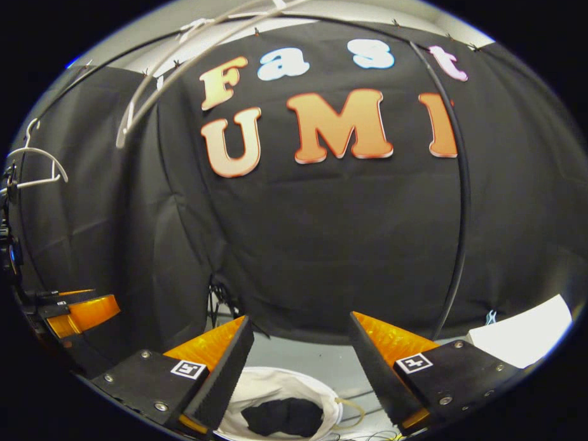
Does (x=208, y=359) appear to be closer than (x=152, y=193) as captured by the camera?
Yes

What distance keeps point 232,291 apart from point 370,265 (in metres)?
0.843

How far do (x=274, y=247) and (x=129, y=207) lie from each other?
2.630 ft

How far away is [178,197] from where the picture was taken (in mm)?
995

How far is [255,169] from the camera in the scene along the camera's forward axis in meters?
0.854

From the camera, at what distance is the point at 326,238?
854mm

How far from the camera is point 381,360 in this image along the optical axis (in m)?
0.076

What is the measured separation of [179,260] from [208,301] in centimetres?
40.1

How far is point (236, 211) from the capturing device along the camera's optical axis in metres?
0.956

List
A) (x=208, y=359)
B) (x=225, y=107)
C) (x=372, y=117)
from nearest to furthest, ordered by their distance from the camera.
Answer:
(x=208, y=359)
(x=372, y=117)
(x=225, y=107)

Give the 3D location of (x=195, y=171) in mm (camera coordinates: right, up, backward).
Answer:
(-542, 310, -991)

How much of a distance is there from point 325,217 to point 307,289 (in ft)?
1.485

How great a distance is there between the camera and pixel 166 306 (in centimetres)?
90.8

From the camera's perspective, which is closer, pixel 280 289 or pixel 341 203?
pixel 341 203

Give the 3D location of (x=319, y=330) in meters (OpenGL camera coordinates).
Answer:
(0.157, -0.767, -1.074)

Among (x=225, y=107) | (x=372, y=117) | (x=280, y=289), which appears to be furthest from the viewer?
(x=280, y=289)

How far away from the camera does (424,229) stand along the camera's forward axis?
0.699 m

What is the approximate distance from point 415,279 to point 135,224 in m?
1.418

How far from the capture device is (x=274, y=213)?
2.916 ft

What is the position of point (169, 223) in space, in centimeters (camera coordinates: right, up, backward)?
(-68.1, -1.5, -95.7)

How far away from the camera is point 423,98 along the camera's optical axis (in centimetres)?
53.4

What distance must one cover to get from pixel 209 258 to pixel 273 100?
3.320 ft

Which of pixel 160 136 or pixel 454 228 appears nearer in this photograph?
pixel 454 228
